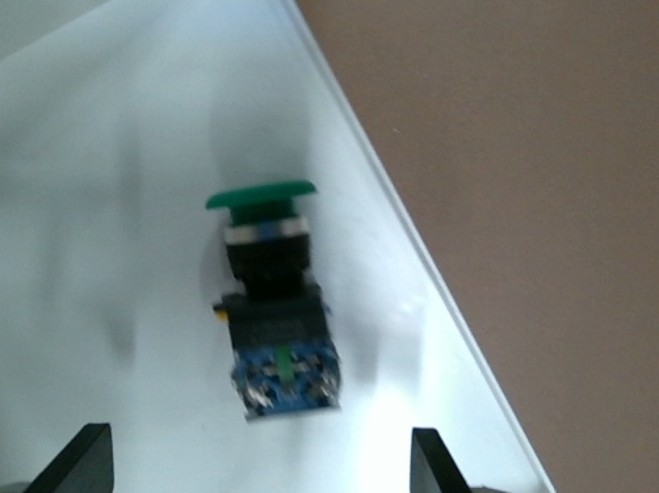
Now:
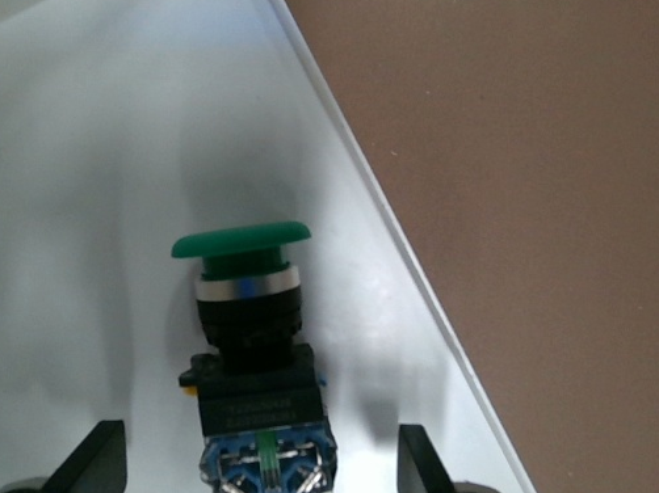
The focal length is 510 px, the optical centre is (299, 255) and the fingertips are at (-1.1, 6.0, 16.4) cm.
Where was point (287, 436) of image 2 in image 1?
[299, 350]
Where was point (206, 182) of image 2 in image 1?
[231, 151]
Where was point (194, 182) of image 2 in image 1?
[222, 152]
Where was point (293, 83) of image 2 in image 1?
[300, 68]
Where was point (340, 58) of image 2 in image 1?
[345, 46]
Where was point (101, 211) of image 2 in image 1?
[146, 179]
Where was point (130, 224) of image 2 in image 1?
[169, 189]
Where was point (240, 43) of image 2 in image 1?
[256, 37]
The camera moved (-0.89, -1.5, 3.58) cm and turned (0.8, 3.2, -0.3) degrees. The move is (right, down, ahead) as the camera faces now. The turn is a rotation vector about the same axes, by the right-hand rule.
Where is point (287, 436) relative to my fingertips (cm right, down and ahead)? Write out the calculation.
In image 1: (299, 350)
Lens distortion: small
With the camera's turn undone = (299, 350) rotated by (-0.8, -3.2, 0.3) degrees = (270, 357)
Disparity in y = 357 - 436 = -79 px
Pixels from centre = 357 - 255 = 102 px
Depth = (focal length × move down - pixels from centre × move ahead) / disparity = (510 × (-1.5) - 102 × 3.58) / (-79) = (-765 - 365.16) / (-79) = -1130.16 / (-79) = 14.3 cm
Right of the camera = (x - centre x) × depth / focal length = (287 - 299) × 14.3 / 510 = -0.3 cm
Down from the camera = (y - centre y) × depth / focal length = (436 - 255) × 14.3 / 510 = 5.1 cm
From the fingertips = (right, down, depth) - fingertips = (-0.3, 5.1, 14.3) - (-1.1, 6.0, 16.4) = (0.8, -0.9, -2.1) cm
Would closing now pinch that exact spot? maybe
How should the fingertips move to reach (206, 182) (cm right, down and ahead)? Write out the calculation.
In image 1: (231, 151)
Lens distortion: small
With the camera's turn undone = (231, 151) rotated by (-0.8, -3.2, 0.3) degrees = (203, 157)
Disparity in y = 157 - 182 = -25 px
Pixels from centre = 157 - 255 = -98 px
Depth = (focal length × move down - pixels from centre × move ahead) / disparity = (510 × (-1.5) - (-98) × 3.58) / (-25) = (-765 - (-350.84)) / (-25) = -414.16 / (-25) = 16.6 cm
Right of the camera = (x - centre x) × depth / focal length = (206 - 299) × 16.6 / 510 = -3.0 cm
Down from the camera = (y - centre y) × depth / focal length = (182 - 255) × 16.6 / 510 = -2.4 cm
From the fingertips = (right, down, depth) - fingertips = (-3.0, -2.4, 16.6) - (-1.1, 6.0, 16.4) = (-1.9, -8.4, 0.2) cm
Would closing now pinch that exact spot? no
